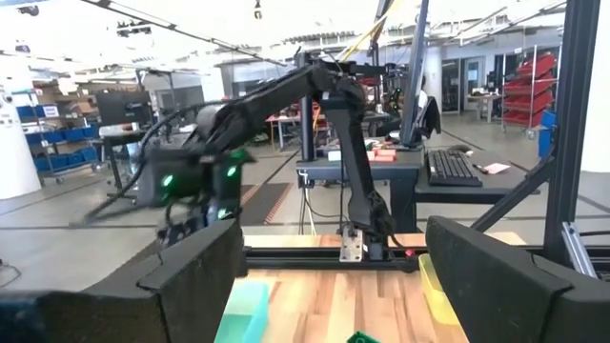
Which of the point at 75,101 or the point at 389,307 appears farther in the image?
the point at 75,101

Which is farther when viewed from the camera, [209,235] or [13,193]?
[13,193]

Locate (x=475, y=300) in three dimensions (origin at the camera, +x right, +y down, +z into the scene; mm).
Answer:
(44, 33, 80)

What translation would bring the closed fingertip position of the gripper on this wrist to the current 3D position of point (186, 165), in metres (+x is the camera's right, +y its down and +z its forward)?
(-0.158, -0.030, 0.266)

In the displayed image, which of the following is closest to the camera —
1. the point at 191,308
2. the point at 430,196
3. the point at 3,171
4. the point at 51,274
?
the point at 191,308

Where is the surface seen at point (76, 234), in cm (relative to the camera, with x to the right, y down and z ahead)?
(-231.4, 60.6, 305.9)

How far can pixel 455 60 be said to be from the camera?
463.5 cm

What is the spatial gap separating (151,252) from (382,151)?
2283mm

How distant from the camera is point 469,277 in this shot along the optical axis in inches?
3.26

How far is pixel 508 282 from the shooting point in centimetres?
6.9

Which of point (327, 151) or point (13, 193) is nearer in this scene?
point (327, 151)

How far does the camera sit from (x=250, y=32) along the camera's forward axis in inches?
179.01

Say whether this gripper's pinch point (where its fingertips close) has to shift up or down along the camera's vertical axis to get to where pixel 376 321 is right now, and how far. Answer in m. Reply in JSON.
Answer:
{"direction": "down", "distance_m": 0.238}

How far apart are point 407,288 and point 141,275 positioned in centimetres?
63.4

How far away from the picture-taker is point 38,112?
176.83 inches

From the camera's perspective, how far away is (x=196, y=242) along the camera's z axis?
0.269 ft

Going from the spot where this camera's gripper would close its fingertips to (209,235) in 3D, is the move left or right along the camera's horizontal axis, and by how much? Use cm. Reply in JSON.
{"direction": "left", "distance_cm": 3.8}

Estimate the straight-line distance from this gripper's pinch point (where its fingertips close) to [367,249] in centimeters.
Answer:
63.7

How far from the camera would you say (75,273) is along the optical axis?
236.7 centimetres

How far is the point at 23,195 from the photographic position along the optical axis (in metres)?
4.361

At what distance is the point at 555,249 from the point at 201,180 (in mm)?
684

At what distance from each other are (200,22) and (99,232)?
9.797ft

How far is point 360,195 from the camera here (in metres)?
0.633

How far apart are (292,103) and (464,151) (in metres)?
1.119

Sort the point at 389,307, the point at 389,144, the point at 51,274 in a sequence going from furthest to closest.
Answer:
the point at 51,274 → the point at 389,144 → the point at 389,307

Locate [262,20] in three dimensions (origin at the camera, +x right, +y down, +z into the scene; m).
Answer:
(-0.658, -2.238, 4.467)

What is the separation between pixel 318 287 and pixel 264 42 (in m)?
4.661
